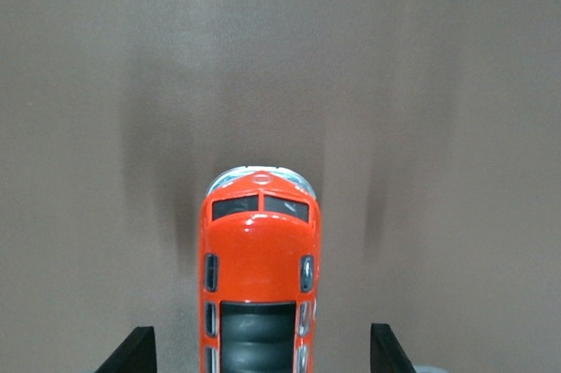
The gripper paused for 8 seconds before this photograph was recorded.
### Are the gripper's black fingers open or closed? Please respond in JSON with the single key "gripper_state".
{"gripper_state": "open"}

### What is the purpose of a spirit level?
A spirit level is used to check whether a surface is perfectly horizontal or vertical.

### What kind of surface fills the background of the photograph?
A plain, smooth greyish-brown surface

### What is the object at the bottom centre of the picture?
It is an orange-red toy vehicle with dark windows, seen from above.

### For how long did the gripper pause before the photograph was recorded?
8 seconds

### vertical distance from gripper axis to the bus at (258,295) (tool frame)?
0.029 meters up

